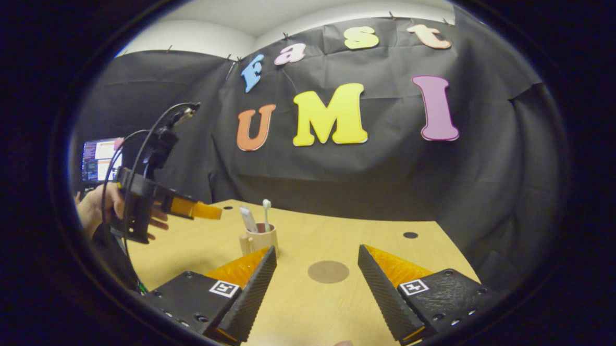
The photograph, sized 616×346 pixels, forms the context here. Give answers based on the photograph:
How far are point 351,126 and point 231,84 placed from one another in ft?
4.01

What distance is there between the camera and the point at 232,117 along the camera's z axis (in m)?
1.12

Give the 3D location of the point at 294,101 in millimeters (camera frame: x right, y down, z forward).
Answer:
(-75, -432, 813)

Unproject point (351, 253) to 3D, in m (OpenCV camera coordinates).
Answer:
(0.118, 0.253, 0.405)

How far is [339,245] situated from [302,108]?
706mm

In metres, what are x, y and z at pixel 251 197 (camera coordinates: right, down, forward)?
(-0.335, 0.166, 0.943)

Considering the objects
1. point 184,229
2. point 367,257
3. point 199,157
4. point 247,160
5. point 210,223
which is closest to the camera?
point 367,257

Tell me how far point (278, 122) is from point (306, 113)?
0.19 m

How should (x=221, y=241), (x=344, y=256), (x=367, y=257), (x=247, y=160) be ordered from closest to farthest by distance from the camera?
(x=367, y=257) < (x=344, y=256) < (x=221, y=241) < (x=247, y=160)

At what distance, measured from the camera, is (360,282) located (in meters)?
0.27

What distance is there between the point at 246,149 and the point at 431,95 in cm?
102.8

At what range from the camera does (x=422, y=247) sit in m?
0.36

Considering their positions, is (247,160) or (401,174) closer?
(401,174)

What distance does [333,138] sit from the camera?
0.69 meters

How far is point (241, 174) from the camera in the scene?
978mm

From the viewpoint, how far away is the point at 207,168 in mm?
1176

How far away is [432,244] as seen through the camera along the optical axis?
1.178 feet

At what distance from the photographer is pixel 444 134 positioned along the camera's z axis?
0.45m

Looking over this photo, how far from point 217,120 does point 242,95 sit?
1.052ft

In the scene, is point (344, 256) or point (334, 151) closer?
point (344, 256)

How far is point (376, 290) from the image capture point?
79 millimetres

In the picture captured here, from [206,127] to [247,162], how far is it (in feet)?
2.04

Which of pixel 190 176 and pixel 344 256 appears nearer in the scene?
pixel 344 256
